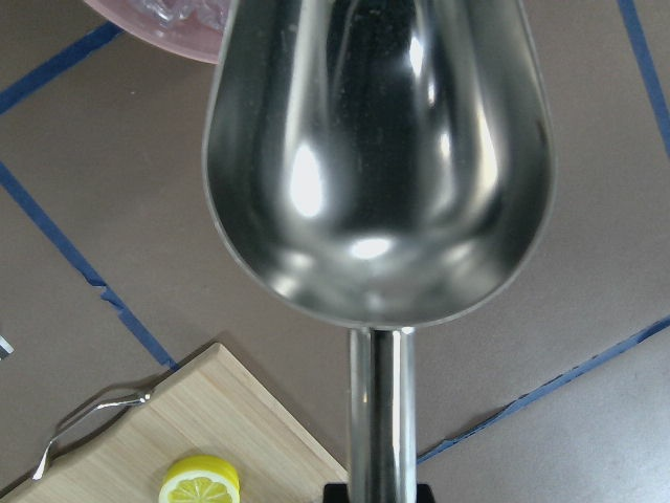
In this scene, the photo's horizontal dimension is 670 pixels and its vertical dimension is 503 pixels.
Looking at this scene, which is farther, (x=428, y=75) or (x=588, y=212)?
(x=588, y=212)

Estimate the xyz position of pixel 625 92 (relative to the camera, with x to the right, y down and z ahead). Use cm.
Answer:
(19.9, -10.8, 33.3)

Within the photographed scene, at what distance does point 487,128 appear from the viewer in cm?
13.0

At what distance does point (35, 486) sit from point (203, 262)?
0.740ft

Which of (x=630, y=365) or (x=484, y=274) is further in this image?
(x=630, y=365)

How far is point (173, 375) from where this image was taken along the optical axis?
0.361 metres

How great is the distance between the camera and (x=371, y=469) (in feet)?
0.359

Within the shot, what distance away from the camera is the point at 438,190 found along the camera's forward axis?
0.123 m

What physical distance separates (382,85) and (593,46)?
0.271 m

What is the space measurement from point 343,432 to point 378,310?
0.315m

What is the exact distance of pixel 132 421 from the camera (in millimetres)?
358

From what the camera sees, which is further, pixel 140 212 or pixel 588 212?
pixel 588 212

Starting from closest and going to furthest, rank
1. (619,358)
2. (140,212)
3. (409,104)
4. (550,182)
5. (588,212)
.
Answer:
(409,104)
(550,182)
(140,212)
(588,212)
(619,358)

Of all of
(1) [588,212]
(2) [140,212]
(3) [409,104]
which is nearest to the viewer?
(3) [409,104]

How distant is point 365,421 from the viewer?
111 mm

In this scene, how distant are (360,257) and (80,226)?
267mm

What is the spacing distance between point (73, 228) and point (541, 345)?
1.188ft

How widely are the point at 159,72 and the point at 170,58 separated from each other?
1.1 centimetres

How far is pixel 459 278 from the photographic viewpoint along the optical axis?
0.416 feet

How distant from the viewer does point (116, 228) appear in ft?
1.066

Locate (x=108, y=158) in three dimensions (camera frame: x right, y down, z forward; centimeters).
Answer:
(-14.6, -5.8, 30.9)

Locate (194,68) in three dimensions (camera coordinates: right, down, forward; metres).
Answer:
(-0.087, -0.111, 0.297)

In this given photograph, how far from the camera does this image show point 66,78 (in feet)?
0.953
